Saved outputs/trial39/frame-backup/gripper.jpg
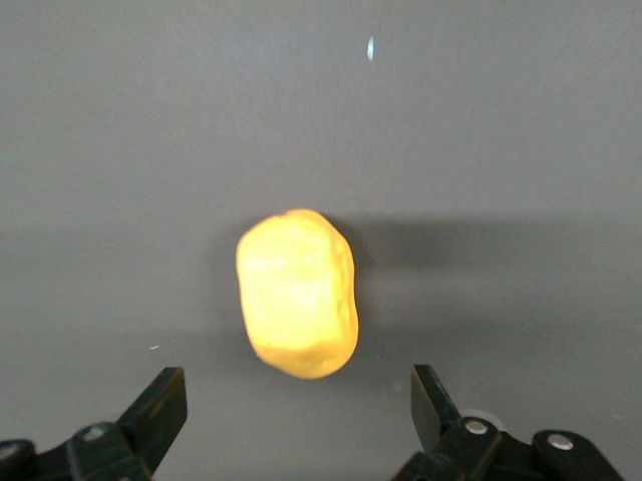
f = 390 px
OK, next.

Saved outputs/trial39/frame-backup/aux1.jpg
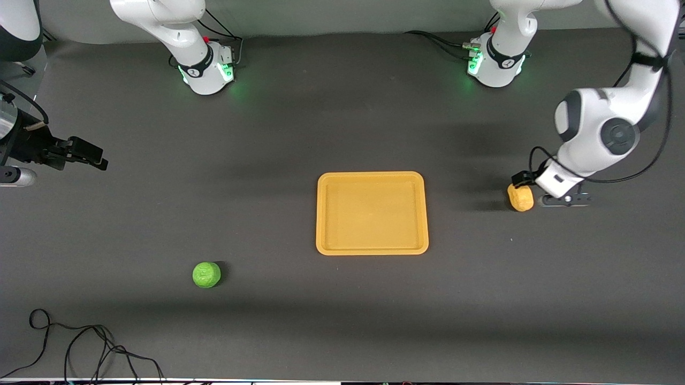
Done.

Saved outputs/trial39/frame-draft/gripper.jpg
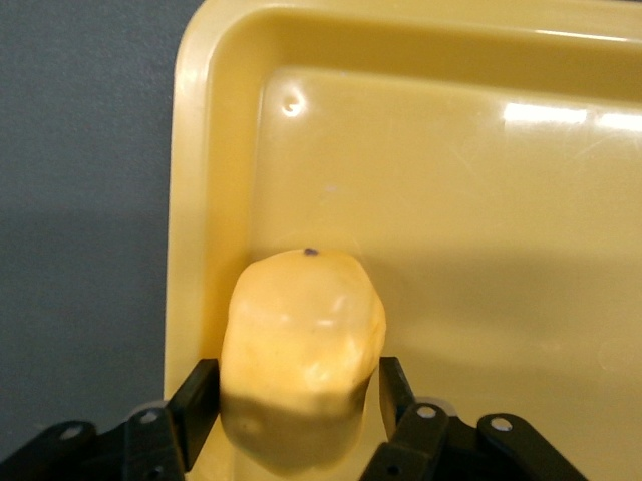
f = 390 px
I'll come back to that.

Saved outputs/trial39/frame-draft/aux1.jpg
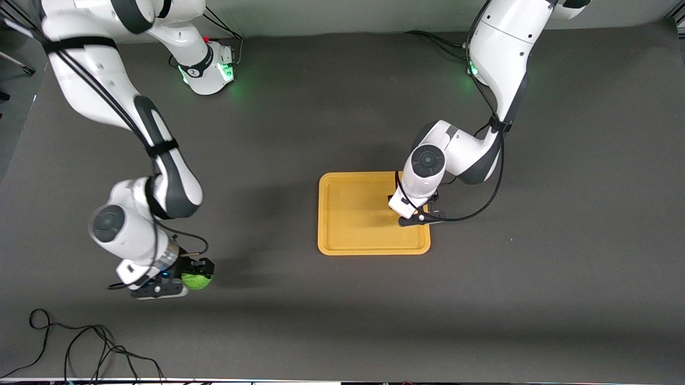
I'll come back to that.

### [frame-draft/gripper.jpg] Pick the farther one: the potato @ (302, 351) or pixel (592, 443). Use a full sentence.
Out of the potato @ (302, 351) and pixel (592, 443), the one further from the camera is pixel (592, 443).

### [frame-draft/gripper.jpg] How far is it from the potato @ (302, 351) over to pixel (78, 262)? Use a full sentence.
As the crow flies, the potato @ (302, 351) to pixel (78, 262) is 4.7 in.

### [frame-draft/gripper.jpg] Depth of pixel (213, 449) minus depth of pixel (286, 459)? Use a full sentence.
The additional distance from the camera to pixel (213, 449), beyond pixel (286, 459), is 1.5 in.

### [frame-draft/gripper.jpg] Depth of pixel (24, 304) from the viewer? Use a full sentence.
The distance from the camera to pixel (24, 304) comes out to 7.1 in.

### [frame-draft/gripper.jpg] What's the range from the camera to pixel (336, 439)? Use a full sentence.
Pixel (336, 439) is at a depth of 5.3 in.

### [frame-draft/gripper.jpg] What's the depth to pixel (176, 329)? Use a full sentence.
The photo places pixel (176, 329) at a depth of 5.9 in.

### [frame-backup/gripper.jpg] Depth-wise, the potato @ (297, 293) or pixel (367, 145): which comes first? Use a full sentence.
Looking at the potato @ (297, 293) and pixel (367, 145), the camera sits closer to the potato @ (297, 293).

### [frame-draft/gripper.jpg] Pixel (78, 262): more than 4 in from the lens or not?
Yes.

